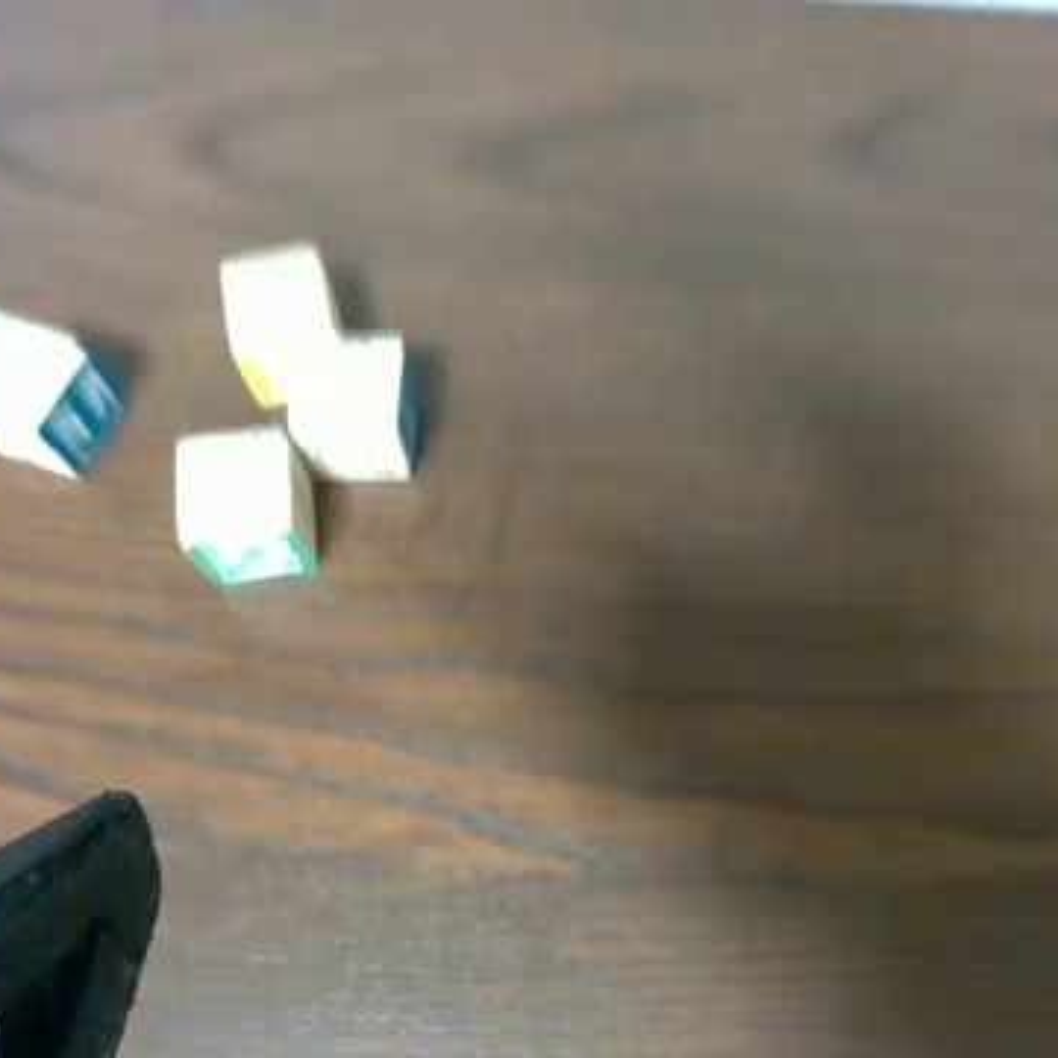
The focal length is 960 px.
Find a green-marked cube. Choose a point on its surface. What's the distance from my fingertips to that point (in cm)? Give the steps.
Where the fingertips would meet: pixel (606, 874), depth ≈ 9.5 cm
Green-marked cube: pixel (242, 483), depth ≈ 25.6 cm
Ahead = object depth - fingertip depth = 25.6 - 9.5 = 16.1 cm
Right of the fingertips ≈ -9.8 cm
Down from the fingertips ≈ -4.6 cm
Total distance = √(ahead² + right² + down²) = √(16.1² + (-9.8)² + (-4.6)²) = 19.4 cm
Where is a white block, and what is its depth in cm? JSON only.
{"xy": [24, 386], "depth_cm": 26.7}
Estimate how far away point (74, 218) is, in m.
0.331
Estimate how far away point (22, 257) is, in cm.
32.4
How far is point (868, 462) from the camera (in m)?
0.299
